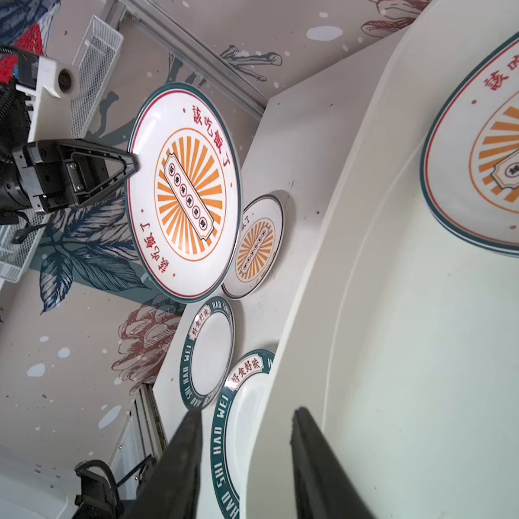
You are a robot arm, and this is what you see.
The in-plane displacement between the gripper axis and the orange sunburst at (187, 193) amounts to 5.0 cm left and 1.6 cm up.
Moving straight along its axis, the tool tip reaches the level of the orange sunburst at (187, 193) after 19.7 cm.
